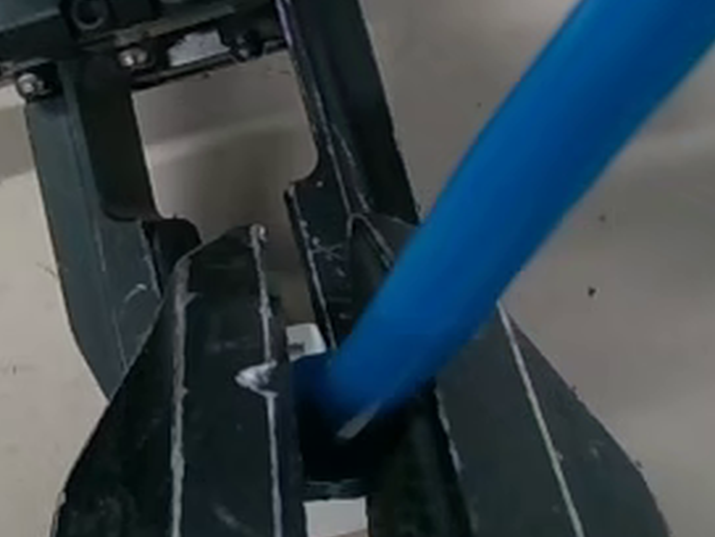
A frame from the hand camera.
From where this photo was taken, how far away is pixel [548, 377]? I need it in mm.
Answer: 75
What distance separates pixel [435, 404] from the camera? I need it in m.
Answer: 0.071
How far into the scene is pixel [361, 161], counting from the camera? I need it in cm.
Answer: 13.3
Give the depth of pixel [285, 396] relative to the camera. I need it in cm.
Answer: 7.0
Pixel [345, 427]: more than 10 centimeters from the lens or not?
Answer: Nope.
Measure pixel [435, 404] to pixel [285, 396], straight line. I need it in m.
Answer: 0.010
